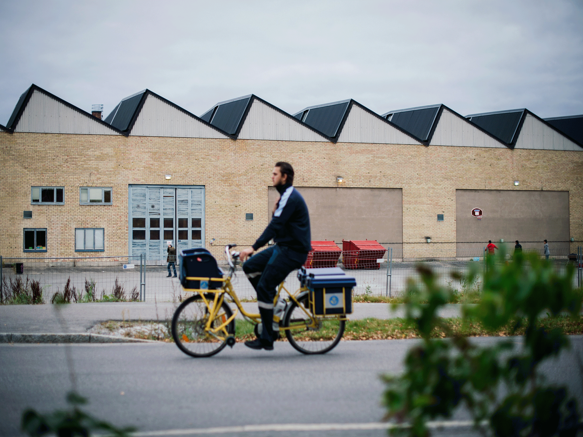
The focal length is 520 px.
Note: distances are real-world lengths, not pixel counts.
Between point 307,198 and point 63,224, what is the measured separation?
40.2 ft

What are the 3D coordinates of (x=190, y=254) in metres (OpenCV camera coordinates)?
(-1.17, 0.42, 5.95)

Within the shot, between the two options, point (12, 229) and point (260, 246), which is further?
point (12, 229)

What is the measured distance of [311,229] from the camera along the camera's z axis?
28.5 metres

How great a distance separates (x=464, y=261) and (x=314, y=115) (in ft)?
40.9

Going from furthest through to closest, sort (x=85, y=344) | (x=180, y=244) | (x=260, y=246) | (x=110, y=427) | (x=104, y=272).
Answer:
(x=180, y=244), (x=104, y=272), (x=85, y=344), (x=260, y=246), (x=110, y=427)

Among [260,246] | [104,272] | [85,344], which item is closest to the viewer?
[260,246]

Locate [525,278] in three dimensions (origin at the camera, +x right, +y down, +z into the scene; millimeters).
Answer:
(788, 204, 1745)

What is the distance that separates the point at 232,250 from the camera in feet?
81.3

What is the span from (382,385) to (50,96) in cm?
2498

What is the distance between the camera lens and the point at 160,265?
24.4 m

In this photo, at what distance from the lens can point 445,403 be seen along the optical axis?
183cm

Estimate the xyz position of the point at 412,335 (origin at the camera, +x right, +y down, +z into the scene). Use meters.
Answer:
(1.82, 1.77, 7.80)

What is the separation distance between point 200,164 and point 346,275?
21095 millimetres

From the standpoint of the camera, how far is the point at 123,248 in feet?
84.9

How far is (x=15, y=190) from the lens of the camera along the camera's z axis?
82.1 feet

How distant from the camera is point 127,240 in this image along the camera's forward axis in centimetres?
2589

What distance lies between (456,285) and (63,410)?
46.3ft

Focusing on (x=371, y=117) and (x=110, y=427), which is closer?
(x=110, y=427)

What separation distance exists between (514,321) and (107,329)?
5983 millimetres

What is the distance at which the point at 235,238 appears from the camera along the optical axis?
26.9 m

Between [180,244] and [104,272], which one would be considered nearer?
[104,272]

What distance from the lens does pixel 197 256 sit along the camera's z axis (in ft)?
19.7
